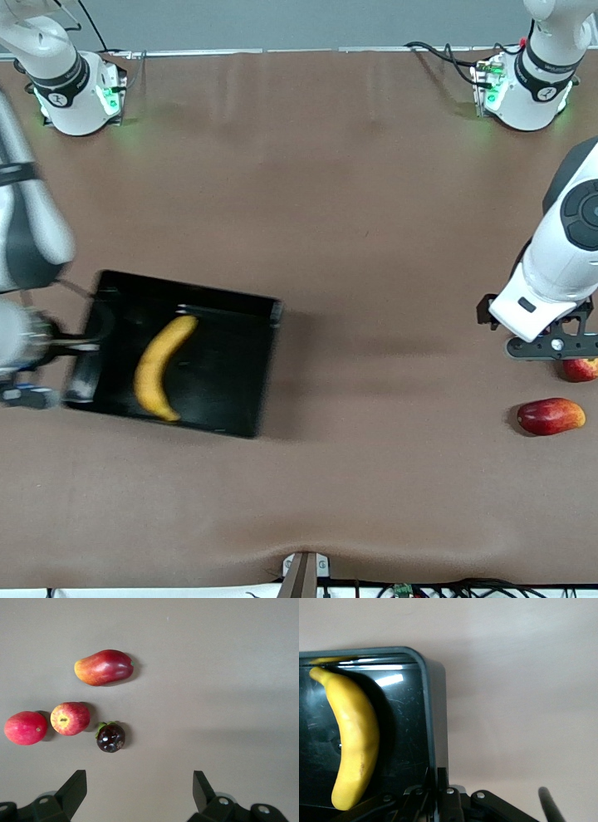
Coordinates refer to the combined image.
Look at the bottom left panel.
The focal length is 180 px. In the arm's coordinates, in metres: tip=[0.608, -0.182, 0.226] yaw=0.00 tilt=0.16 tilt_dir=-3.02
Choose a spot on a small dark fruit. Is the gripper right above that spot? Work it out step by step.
Small dark fruit: at (110, 738)
Going straight down, the gripper lands at: (163, 729)
Offset right in the image ≈ -0.101 m
Offset up in the image ≈ -0.009 m
Image right, in the arm's axes = (cos(yaw), sin(yaw)) = (cos(0.00), sin(0.00)) = (1.000, 0.000)
Image up, in the arm's axes = (-sin(yaw), cos(yaw)) = (0.000, 1.000)
Move = offset right × image right + offset up × image up = -0.101 × (1.000, 0.000) + (-0.009) × (0.000, 1.000) = (-0.101, -0.009) m
New position = tip + move = (0.608, -0.182) + (-0.101, -0.009) = (0.507, -0.191) m
Length of the move = √((-0.101)² + (-0.009)²) = 0.101 m
Lined up (within 0.02 m)? 0.101 ≥ 0.02, so no
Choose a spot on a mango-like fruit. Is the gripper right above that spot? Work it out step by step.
Mango-like fruit: at (103, 667)
Going straight down, the gripper lands at: (163, 729)
Offset right in the image ≈ -0.103 m
Offset up in the image ≈ 0.128 m
Image right, in the arm's axes = (cos(yaw), sin(yaw)) = (cos(0.00), sin(0.00)) = (1.000, 0.000)
Image up, in the arm's axes = (-sin(yaw), cos(yaw)) = (0.000, 1.000)
Move = offset right × image right + offset up × image up = -0.103 × (1.000, 0.000) + 0.128 × (0.000, 1.000) = (-0.103, 0.128) m
New position = tip + move = (0.608, -0.182) + (-0.103, 0.128) = (0.505, -0.054) m
Length of the move = √((-0.103)² + 0.128²) = 0.164 m
Lined up (within 0.02 m)? 0.164 ≥ 0.02, so no
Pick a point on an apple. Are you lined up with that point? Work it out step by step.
Apple: at (70, 719)
Going straight down, the gripper lands at: (163, 729)
Offset right in the image ≈ -0.178 m
Offset up in the image ≈ 0.031 m
Image right, in the arm's axes = (cos(yaw), sin(yaw)) = (cos(0.00), sin(0.00)) = (1.000, 0.000)
Image up, in the arm's axes = (-sin(yaw), cos(yaw)) = (0.000, 1.000)
Move = offset right × image right + offset up × image up = -0.178 × (1.000, 0.000) + 0.031 × (0.000, 1.000) = (-0.178, 0.031) m
New position = tip + move = (0.608, -0.182) + (-0.178, 0.031) = (0.430, -0.151) m
Length of the move = √((-0.178)² + 0.031²) = 0.181 m
Lined up (within 0.02 m)? 0.181 ≥ 0.02, so no
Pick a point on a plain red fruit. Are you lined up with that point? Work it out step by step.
Plain red fruit: at (26, 727)
Going straight down, the gripper lands at: (163, 729)
Offset right in the image ≈ -0.281 m
Offset up in the image ≈ 0.013 m
Image right, in the arm's axes = (cos(yaw), sin(yaw)) = (cos(0.00), sin(0.00)) = (1.000, 0.000)
Image up, in the arm's axes = (-sin(yaw), cos(yaw)) = (0.000, 1.000)
Move = offset right × image right + offset up × image up = -0.281 × (1.000, 0.000) + 0.013 × (0.000, 1.000) = (-0.281, 0.013) m
New position = tip + move = (0.608, -0.182) + (-0.281, 0.013) = (0.327, -0.169) m
Length of the move = √((-0.281)² + 0.013²) = 0.281 m
Lined up (within 0.02 m)? 0.281 ≥ 0.02, so no
